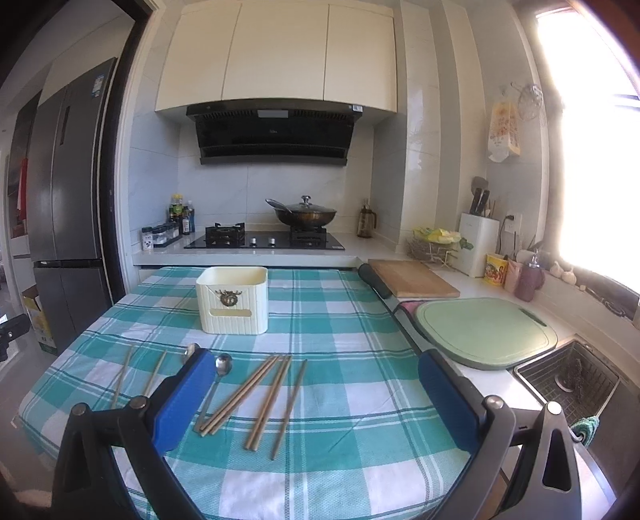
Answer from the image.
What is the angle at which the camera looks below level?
16°
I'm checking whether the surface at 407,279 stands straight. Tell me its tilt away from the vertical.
89°
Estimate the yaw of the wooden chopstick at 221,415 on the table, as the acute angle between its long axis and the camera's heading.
18°
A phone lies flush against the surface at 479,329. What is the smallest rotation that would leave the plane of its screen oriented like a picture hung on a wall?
90°
